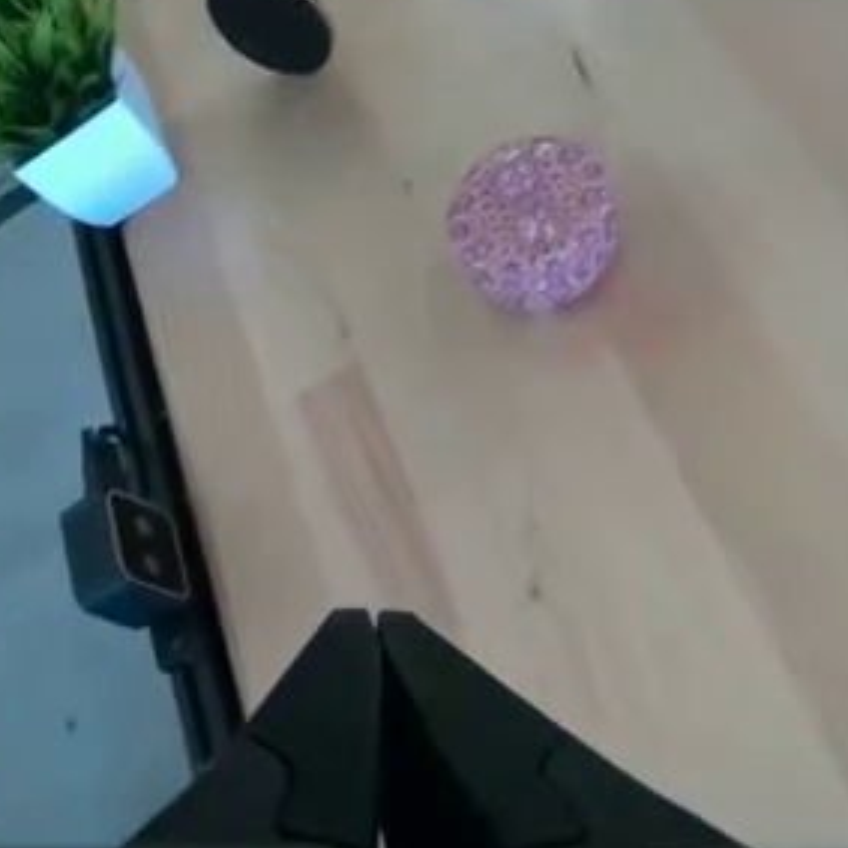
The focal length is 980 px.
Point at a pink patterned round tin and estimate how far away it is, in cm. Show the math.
Pixel: (537, 211)
Edge pixels: (531, 139), (531, 313)
Size in the image = 313 − 139 = 174 px
True size ≈ 6.6 cm
Depth = focal length × true size / size in the image = 980 × 6.6 / 174 = 37.2 cm
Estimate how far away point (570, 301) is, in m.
0.38
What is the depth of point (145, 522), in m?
0.41
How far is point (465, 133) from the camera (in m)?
0.44
